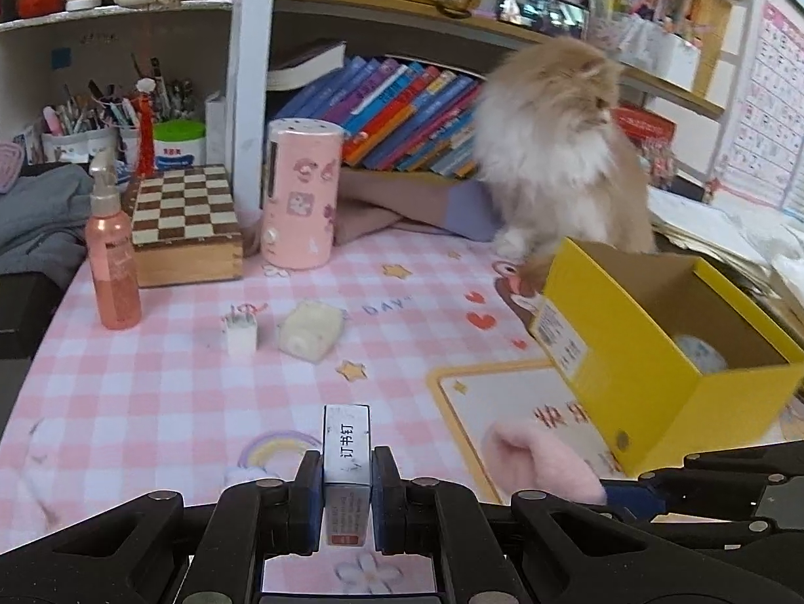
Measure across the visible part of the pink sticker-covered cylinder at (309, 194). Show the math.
Actual size ≈ 7.8 cm
Edges: (265, 190), (336, 197)
Size in the image = √((336 − 265)² + (197 − 190)²) = 71 px
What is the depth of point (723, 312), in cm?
46.5
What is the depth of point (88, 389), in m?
0.364
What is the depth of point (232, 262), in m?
0.508
